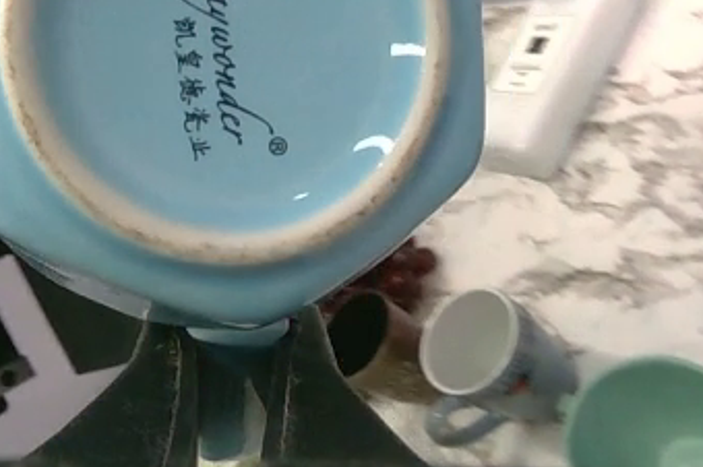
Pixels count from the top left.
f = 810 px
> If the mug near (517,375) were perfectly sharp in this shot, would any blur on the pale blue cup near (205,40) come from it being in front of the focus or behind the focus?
In front of the focus.
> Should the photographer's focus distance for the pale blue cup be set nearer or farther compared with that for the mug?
Nearer.
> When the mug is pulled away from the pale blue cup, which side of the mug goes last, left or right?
Left.
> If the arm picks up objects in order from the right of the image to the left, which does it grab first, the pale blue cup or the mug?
The mug.
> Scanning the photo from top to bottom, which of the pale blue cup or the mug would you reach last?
The mug.
